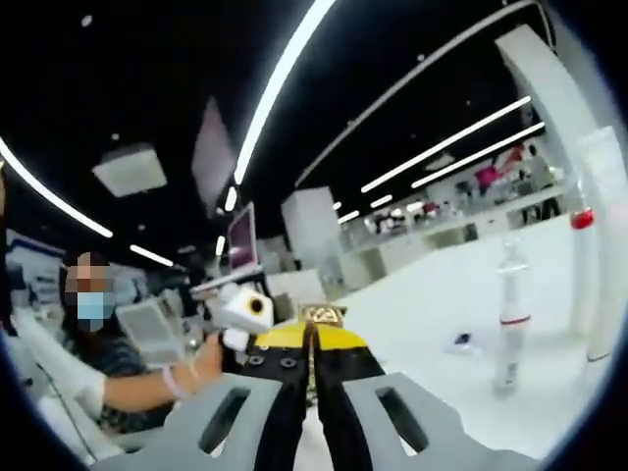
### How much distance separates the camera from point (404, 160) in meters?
4.31

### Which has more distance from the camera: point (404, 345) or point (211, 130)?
point (211, 130)

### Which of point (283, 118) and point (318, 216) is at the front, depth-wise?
point (283, 118)

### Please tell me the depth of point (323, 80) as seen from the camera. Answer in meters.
2.11

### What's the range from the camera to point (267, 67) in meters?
1.68

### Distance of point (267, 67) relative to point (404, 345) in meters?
2.52

